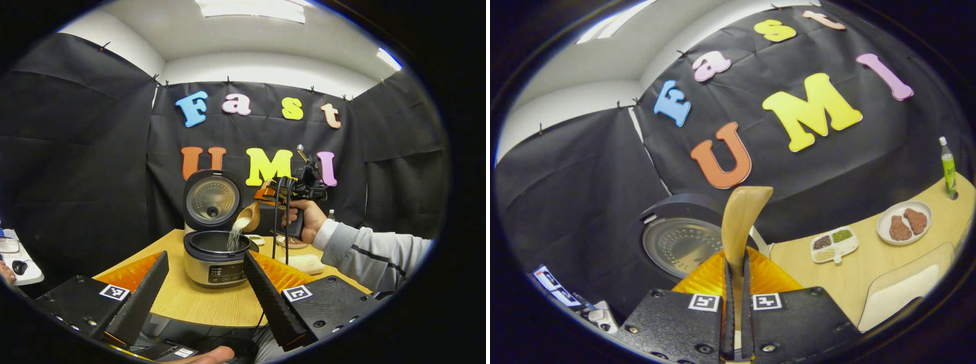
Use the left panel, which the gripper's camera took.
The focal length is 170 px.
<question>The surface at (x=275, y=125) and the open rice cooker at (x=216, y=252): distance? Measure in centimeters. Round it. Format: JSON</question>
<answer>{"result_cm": 111}</answer>
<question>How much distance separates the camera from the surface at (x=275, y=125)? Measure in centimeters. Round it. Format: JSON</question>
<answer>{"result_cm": 117}</answer>
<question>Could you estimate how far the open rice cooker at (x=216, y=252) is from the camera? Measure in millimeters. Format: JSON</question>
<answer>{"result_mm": 390}</answer>
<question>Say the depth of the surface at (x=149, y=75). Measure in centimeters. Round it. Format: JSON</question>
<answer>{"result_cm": 90}</answer>
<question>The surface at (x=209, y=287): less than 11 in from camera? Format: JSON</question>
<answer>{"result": false}</answer>
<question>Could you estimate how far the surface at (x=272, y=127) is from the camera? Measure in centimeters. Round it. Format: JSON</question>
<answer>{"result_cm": 117}</answer>
